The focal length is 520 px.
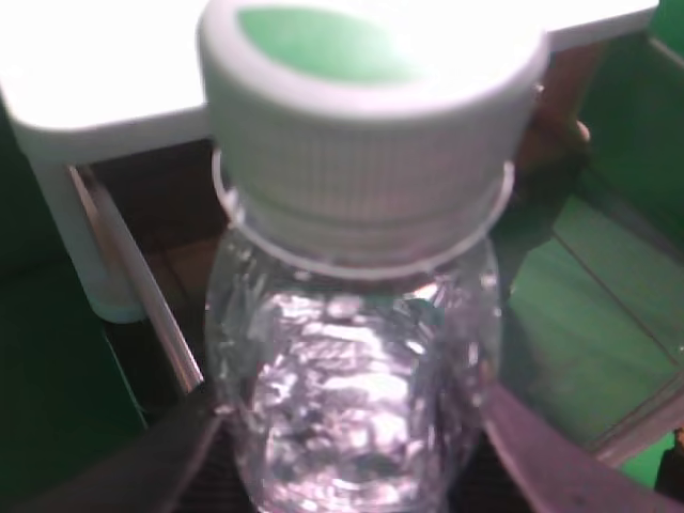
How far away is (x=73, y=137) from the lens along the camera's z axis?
0.612ft

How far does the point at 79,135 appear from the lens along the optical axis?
0.187 metres

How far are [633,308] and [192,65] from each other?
0.483 meters

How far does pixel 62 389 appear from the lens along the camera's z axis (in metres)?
0.430

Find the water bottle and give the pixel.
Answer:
(353, 354)

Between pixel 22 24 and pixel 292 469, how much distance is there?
23.3cm

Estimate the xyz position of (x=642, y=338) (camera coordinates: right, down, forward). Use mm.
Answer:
(282, 93, 497)

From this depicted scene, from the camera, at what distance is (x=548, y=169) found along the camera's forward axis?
399mm

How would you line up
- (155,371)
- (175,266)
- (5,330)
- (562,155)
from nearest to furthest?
(175,266) → (155,371) → (562,155) → (5,330)

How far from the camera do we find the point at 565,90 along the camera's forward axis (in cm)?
36.5

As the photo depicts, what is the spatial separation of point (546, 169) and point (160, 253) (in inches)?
11.25

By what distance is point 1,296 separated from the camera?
0.491 meters

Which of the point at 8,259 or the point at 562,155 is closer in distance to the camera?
the point at 562,155

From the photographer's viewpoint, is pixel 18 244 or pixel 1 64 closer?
pixel 1 64

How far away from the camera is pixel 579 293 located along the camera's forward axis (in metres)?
0.532

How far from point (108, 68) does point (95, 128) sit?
0.034m

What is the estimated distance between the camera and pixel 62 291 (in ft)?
1.646

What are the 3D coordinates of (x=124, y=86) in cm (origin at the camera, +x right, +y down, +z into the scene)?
(-8.3, -5.8, 20.2)
